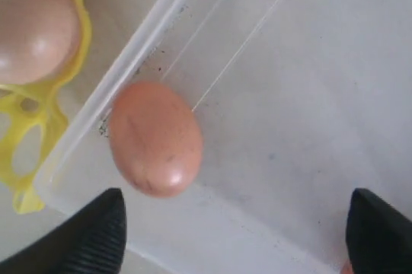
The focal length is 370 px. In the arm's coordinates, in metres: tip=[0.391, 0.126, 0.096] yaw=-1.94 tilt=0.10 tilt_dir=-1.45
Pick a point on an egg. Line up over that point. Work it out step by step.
Egg: pixel (34, 35)
Spot straight below the gripper: (224, 117)
Offset right in the picture ≈ -0.071 m
Offset up in the picture ≈ 0.051 m
Picture right, in the arm's axes = (cos(yaw), sin(yaw)) = (cos(-1.94), sin(-1.94)) = (-0.361, -0.933)
Picture up, in the arm's axes = (-sin(yaw), cos(yaw)) = (0.933, -0.361)
Move = offset right × picture right + offset up × picture up = -0.071 × (-0.361, -0.933) + 0.051 × (0.933, -0.361) = (0.073, 0.048) m
New position = tip + move = (0.391, 0.126) + (0.073, 0.048) = (0.464, 0.174) m
Length of the move = √(0.073² + 0.048²) = 0.087 m
Lined up already (within 0.02 m)? 0.087 ≥ 0.02, so no
